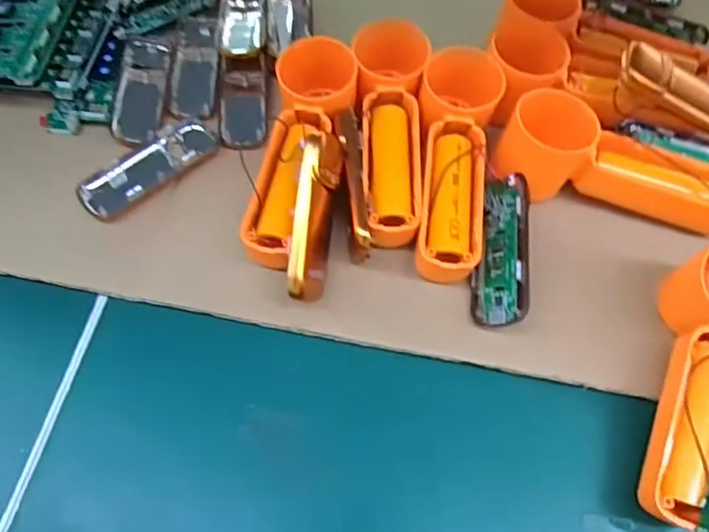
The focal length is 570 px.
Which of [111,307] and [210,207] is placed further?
[210,207]

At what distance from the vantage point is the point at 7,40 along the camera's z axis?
33.1 cm

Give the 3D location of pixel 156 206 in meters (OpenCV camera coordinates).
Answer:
(-0.112, -0.034, 0.319)

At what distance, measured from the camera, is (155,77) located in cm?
35.8

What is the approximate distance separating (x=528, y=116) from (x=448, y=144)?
4.3cm

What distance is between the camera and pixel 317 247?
28.6 centimetres

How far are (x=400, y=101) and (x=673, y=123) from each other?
0.486 ft

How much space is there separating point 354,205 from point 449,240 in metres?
0.051

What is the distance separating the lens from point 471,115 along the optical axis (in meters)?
0.312

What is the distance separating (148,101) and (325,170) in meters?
0.142

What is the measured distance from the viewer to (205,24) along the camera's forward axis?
0.378m

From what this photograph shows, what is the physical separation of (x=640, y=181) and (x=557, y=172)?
0.140 feet

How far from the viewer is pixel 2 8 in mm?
342

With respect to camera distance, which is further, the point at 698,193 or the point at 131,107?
the point at 131,107

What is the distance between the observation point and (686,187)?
30.7cm

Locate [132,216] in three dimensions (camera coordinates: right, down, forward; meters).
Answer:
(-0.123, -0.027, 0.311)

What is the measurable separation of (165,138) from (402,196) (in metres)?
0.144

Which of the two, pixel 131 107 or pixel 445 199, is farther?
pixel 131 107

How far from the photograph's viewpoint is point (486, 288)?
0.293 metres

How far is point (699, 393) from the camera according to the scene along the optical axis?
263mm

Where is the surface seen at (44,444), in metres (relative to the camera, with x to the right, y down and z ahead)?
(-0.145, 0.083, 0.262)
